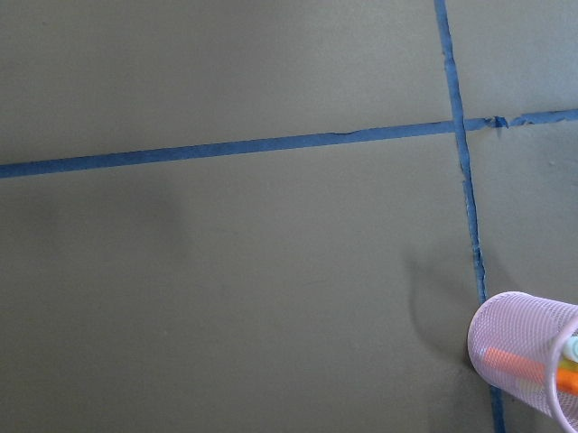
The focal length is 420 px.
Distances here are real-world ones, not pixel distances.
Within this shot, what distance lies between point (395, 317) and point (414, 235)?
2.73 inches

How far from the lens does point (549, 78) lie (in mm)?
371

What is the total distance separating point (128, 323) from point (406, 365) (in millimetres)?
222

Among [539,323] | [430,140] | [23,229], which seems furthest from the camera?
[430,140]

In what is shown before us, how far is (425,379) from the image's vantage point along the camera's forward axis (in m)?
0.343

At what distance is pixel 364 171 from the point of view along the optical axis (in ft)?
1.135

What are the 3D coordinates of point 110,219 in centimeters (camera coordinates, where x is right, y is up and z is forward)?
(-13.6, -0.1, 32.1)

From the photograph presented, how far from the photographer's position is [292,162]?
0.339 meters

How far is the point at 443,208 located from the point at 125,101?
0.271 meters

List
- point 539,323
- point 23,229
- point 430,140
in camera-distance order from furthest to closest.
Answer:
point 430,140 > point 23,229 > point 539,323

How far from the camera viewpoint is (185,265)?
32.6 centimetres

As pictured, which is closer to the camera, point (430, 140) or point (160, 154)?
point (160, 154)

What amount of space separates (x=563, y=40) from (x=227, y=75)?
0.301 metres

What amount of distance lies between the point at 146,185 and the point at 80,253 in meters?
0.071

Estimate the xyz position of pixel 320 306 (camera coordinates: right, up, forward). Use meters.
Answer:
(0.025, -0.070, 0.336)

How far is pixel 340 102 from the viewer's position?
1.137 feet

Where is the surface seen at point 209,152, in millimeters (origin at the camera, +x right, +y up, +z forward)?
(-63, 53, 332)

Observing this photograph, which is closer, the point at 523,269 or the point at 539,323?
the point at 539,323

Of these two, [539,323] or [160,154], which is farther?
[160,154]

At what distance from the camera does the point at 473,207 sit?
356 mm

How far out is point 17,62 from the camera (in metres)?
0.318

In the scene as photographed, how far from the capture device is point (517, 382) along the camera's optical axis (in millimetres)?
293

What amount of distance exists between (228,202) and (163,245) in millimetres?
60
